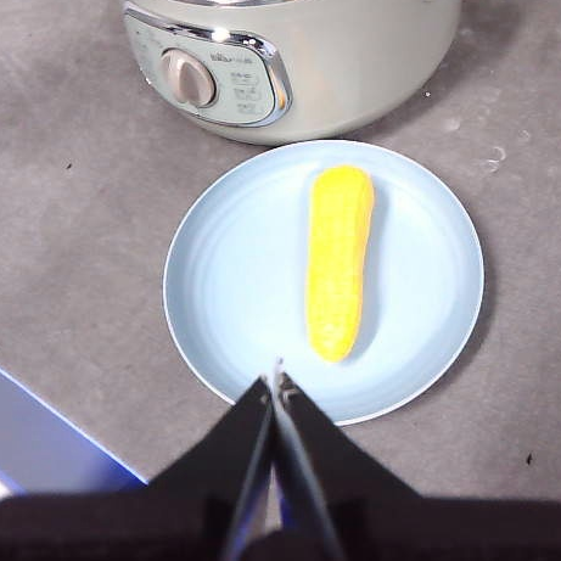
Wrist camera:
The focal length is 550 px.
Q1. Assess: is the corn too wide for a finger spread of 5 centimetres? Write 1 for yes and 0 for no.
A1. 0

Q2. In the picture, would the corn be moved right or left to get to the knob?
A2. left

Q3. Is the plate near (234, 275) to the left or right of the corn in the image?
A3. left

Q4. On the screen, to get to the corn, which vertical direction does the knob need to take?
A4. down

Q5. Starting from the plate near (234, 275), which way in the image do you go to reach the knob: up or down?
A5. up

